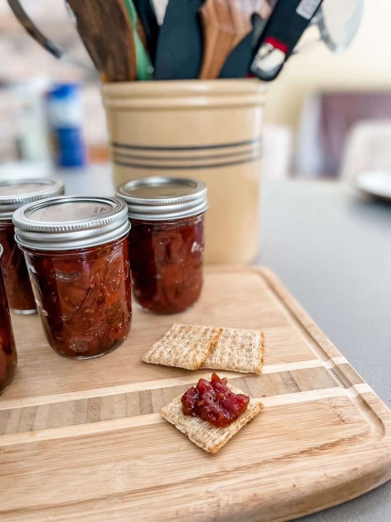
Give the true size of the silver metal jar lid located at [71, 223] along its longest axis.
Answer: 0.068 m.
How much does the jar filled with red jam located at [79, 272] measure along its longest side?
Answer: 0.101 m.
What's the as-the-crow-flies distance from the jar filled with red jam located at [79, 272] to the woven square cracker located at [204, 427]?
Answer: 0.119 m.
